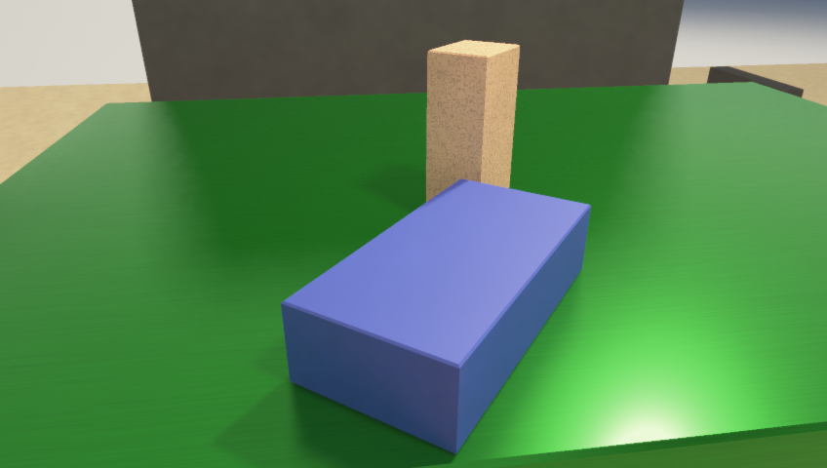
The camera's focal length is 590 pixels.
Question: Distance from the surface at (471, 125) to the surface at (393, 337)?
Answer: 157 millimeters

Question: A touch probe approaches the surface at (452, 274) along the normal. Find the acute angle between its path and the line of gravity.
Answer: 0°

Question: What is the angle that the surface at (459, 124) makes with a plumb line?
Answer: 0°

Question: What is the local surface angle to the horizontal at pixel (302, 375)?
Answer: 90°

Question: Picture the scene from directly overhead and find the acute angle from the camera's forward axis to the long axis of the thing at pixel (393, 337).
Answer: 31°

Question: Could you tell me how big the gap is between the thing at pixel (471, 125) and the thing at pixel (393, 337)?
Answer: 12 millimeters

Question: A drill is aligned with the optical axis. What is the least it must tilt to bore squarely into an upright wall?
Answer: 26°

